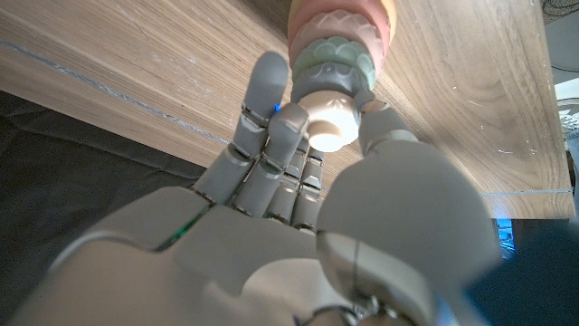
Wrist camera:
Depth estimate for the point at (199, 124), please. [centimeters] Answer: I'd say 41.2 cm.
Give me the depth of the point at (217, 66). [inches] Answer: Close to 10.2 in.
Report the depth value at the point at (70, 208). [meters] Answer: Roughly 0.470 m from the viewpoint.
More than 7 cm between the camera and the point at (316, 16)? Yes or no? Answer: Yes.
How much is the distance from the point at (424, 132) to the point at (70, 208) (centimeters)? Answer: Estimated: 74.6 cm.
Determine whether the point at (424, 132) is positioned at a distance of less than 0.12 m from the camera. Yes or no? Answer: No.
